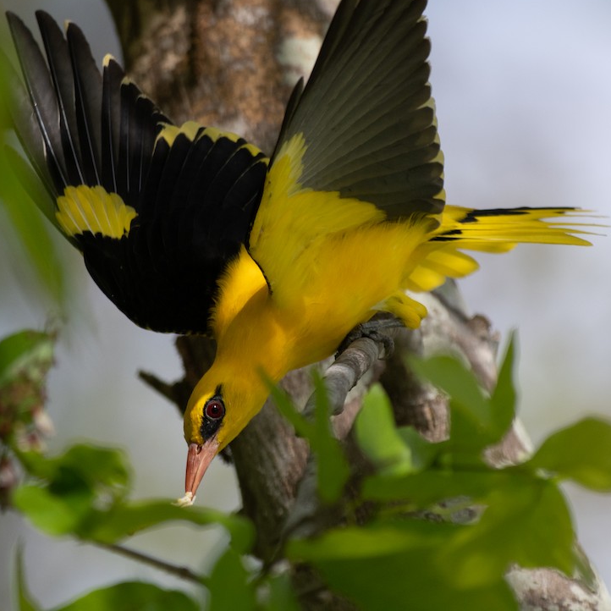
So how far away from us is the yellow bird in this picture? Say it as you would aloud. Twenty-one inches
